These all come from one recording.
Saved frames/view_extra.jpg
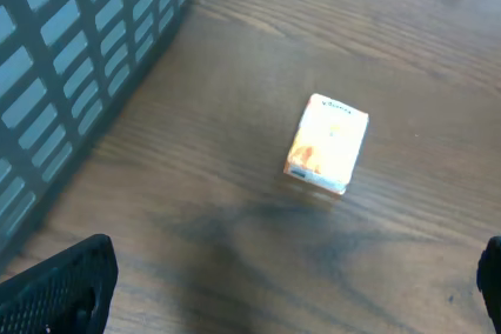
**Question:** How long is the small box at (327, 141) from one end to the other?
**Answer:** roughly 76 mm

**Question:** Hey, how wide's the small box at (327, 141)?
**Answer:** roughly 53 mm

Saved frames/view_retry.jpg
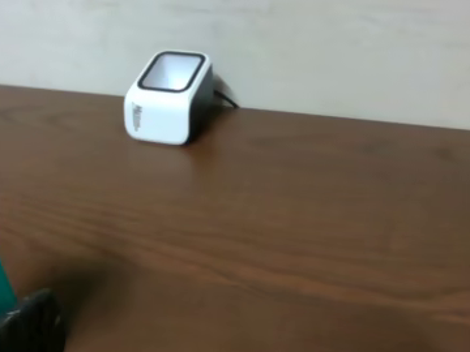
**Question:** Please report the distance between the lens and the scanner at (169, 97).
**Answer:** roughly 495 mm

